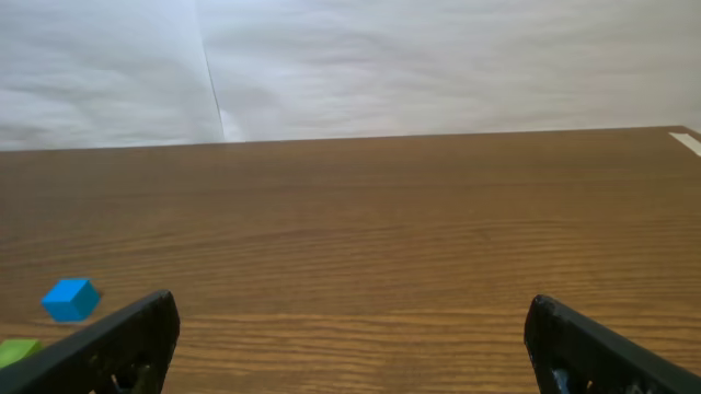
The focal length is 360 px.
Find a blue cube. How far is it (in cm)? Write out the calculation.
Pixel: (69, 298)
Edge pixels: (58, 281), (85, 319)
Size in pixels = sqrt((85 - 58)^2 + (319 - 281)^2) = 47 px
Actual size: about 4.2 cm
Depth = focal length * actual size / size in pixels = 360 * 4.2 / 47 = 32.2 cm
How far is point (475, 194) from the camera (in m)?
0.461
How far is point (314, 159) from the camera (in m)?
0.569
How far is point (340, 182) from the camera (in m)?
0.503
